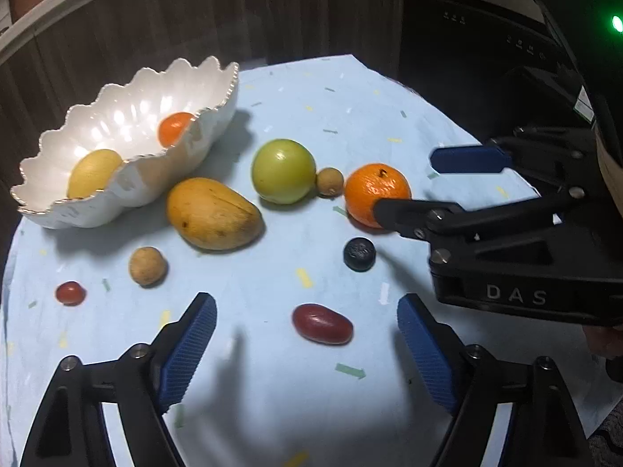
[request] An arrow drawn on the photo from the mango to the dark red oblong fruit near x=323, y=324 points which way horizontally, right or left?
A: left
B: right
[reply] B: right
[request] In this photo, which way should my eyes move to go from the lemon to the blueberry, right or left?
A: right
B: left
[reply] A: right
[request] Scanning the photo from left to right, which object comes up first: the lemon or the blueberry?
A: the blueberry
B: the lemon
[reply] B: the lemon
[request] Suppose a drawer is sized exactly for the mango. Could the dark red oblong fruit near x=323, y=324 go in it?
A: yes
B: no
[reply] A: yes
[request] Of the two upright gridlines in a rule-of-thirds overlay, which one, left or right, is more distant from the mango?
A: right
B: left
[reply] A: right
[request] Scanning the photo from top to bottom, do you reach the lemon after the blueberry?
A: yes
B: no
[reply] B: no
